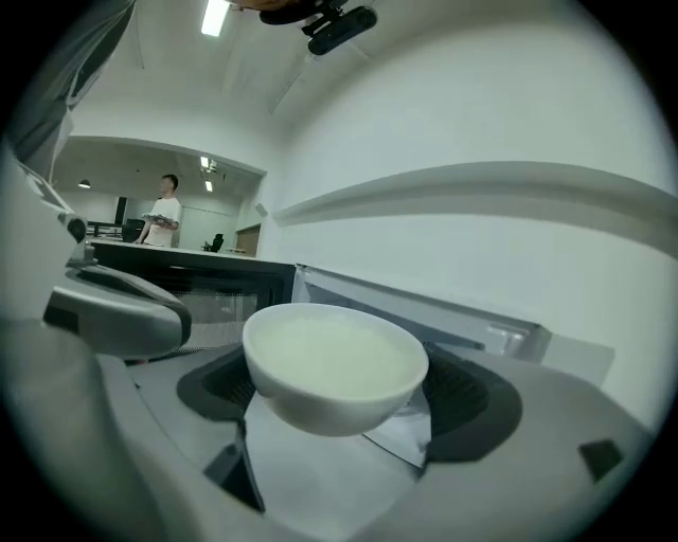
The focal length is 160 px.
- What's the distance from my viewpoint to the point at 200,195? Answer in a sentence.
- Along the camera's viewing axis, the point at 200,195 is 4.3 m out.
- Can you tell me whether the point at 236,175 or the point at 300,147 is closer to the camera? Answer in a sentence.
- Checking the point at 236,175 against the point at 300,147, the one with less depth is the point at 300,147.
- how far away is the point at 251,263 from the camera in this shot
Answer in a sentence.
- The point at 251,263 appears at a camera distance of 0.2 m.
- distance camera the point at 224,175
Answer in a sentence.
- The distance from the camera to the point at 224,175 is 3.5 m.
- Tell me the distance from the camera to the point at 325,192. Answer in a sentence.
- The point at 325,192 has a depth from the camera of 1.0 m.
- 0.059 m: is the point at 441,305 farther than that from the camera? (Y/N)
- Y
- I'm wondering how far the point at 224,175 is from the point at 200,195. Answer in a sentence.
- The 3D distance between the point at 200,195 and the point at 224,175 comes to 1.9 m.
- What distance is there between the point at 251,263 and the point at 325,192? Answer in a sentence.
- The point at 325,192 lies at a distance from the point at 251,263 of about 1.0 m.
